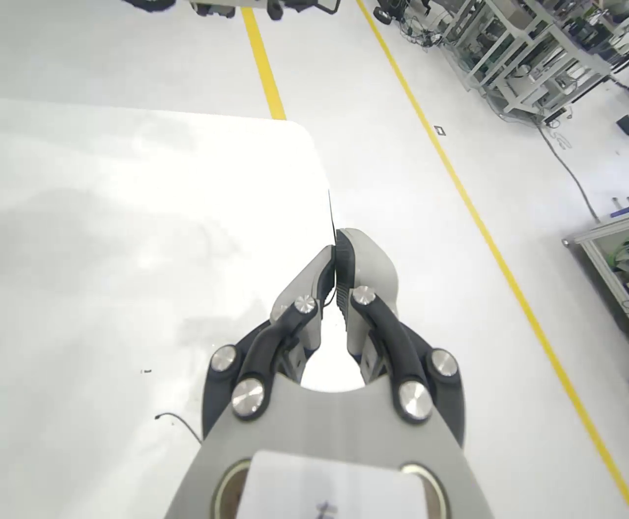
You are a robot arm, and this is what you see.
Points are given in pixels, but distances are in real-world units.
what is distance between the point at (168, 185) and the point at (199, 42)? 1.79 m
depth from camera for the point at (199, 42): 1.50 m
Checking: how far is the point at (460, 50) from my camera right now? 3.21 m
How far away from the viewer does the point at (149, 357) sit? 0.30 m
